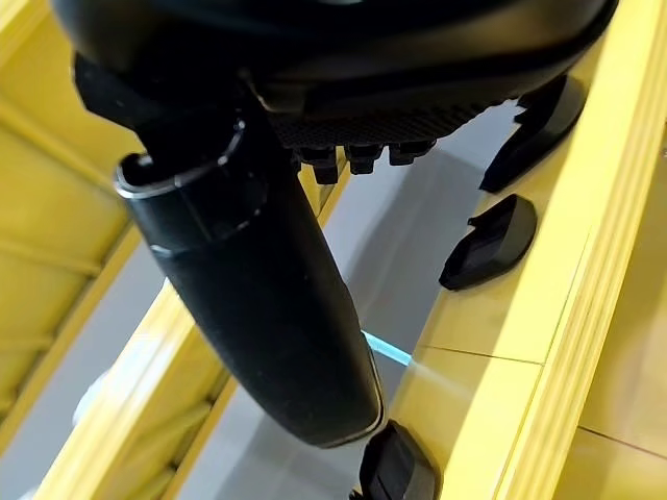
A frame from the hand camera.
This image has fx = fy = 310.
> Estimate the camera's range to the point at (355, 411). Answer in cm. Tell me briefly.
8.2 centimetres from the camera.
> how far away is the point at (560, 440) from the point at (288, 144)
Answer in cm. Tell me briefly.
Estimated: 37.0 centimetres.
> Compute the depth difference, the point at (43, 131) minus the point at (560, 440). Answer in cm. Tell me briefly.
Something like 14.4 centimetres.
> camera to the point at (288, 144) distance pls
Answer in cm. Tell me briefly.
Somewhere near 7.0 centimetres.
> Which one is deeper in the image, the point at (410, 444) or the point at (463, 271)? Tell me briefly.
I think the point at (463, 271).
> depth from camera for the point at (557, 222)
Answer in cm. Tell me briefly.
It's 42.5 centimetres away.
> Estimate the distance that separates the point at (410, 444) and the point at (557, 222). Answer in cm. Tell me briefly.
~38.0 centimetres
